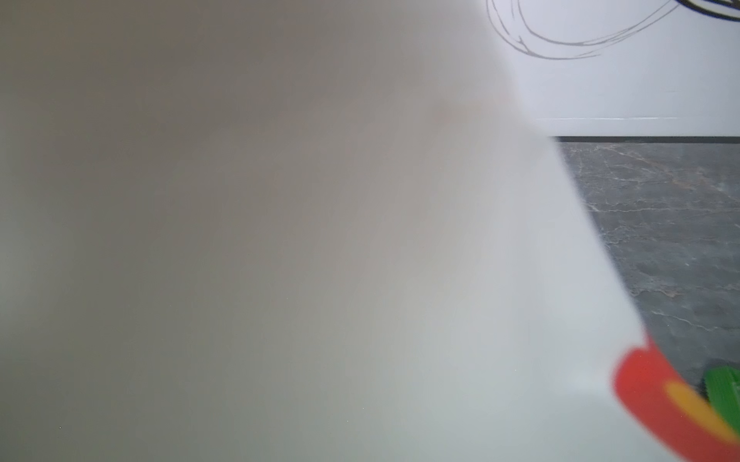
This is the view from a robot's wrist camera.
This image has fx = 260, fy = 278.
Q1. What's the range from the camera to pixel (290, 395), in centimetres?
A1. 14.7 cm.

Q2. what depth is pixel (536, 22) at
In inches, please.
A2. 12.4 in.

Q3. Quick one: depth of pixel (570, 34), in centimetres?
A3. 31.1 cm.

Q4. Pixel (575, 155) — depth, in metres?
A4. 0.327 m.

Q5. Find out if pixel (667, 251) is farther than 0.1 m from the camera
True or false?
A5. True.

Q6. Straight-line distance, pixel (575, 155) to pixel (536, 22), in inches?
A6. 6.3 in.

